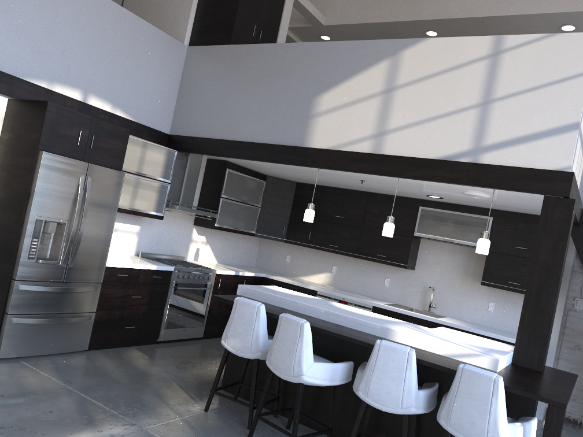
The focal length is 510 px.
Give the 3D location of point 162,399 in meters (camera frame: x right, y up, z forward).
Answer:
(-1.03, -1.45, 4.09)

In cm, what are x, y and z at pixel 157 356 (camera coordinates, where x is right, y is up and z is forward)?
(-138, -142, 526)

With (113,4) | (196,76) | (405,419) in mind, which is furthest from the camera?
(196,76)

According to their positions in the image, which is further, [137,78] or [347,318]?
[137,78]

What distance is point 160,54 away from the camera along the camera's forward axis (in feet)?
19.5

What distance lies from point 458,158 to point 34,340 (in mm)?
3967

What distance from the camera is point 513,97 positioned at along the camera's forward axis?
4200 millimetres

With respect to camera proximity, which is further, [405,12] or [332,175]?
[405,12]

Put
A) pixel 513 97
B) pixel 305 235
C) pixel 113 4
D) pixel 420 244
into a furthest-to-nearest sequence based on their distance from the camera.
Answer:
1. pixel 305 235
2. pixel 420 244
3. pixel 113 4
4. pixel 513 97

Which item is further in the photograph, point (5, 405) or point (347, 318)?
point (347, 318)

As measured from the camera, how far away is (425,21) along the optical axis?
6.79 metres

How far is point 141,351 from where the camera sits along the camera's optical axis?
17.5ft

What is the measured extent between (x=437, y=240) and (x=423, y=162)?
2129mm

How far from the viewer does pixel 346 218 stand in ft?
23.2

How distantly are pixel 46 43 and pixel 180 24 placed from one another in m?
1.94

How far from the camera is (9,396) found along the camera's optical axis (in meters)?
3.56

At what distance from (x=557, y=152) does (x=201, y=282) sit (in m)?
4.03

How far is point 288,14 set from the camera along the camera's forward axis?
6.81 m

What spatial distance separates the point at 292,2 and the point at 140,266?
402 cm

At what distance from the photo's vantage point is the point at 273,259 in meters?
7.99

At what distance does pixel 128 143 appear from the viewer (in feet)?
17.5

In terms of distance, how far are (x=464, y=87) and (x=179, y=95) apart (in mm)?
3402

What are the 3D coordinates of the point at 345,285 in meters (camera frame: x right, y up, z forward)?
(0.77, -0.96, 7.29)
